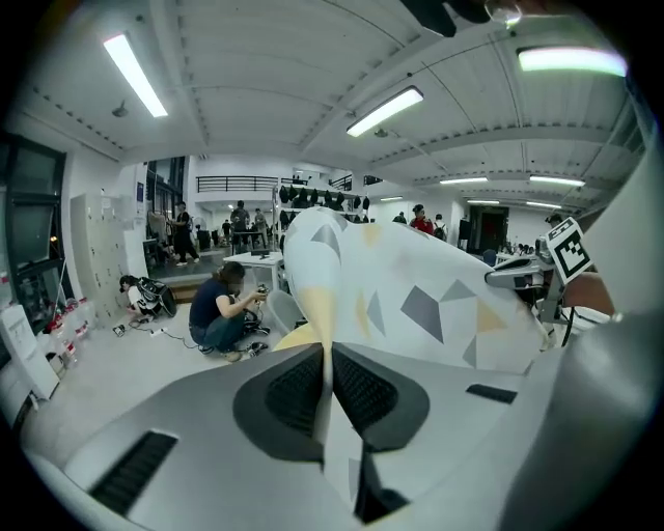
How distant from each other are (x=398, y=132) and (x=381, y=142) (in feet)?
1.74

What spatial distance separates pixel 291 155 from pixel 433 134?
9.117 ft

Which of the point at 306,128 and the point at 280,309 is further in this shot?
the point at 306,128

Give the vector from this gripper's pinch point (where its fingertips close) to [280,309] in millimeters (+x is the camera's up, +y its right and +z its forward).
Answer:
(-187, -281, 707)

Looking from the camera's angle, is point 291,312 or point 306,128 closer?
point 291,312

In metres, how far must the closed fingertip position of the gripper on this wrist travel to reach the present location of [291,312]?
0.89

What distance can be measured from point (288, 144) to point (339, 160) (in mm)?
1257

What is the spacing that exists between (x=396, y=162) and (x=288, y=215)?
274.6 cm

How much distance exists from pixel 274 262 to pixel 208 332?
0.91 m

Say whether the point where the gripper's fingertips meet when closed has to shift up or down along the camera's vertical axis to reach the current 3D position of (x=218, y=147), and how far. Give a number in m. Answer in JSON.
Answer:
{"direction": "up", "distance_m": 2.276}

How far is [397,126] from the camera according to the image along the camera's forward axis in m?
1.96

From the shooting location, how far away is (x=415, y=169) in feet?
12.06

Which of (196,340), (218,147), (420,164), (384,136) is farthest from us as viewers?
(420,164)

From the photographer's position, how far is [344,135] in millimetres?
2430

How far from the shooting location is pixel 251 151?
251.4 centimetres

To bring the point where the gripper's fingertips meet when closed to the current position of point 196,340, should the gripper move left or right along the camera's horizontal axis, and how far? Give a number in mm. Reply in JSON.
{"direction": "left", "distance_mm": 1126}

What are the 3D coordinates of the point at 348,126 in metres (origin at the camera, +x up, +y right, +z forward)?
(2.367, 0.294, 2.124)

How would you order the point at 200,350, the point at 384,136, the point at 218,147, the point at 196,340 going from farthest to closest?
the point at 218,147 → the point at 384,136 → the point at 200,350 → the point at 196,340

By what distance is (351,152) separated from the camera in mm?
3190

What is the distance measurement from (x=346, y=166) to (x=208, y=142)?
303.1cm

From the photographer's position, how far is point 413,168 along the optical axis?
361.3 cm

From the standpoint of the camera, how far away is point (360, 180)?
3704 mm

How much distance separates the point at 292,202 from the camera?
2.66 meters

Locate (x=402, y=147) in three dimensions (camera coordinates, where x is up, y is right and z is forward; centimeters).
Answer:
(251.0, 151.4, 269.9)

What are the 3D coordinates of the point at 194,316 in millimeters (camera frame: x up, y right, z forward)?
(-422, -1118, 1015)

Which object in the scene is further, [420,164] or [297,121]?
[420,164]

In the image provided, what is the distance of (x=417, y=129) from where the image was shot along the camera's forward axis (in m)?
1.94
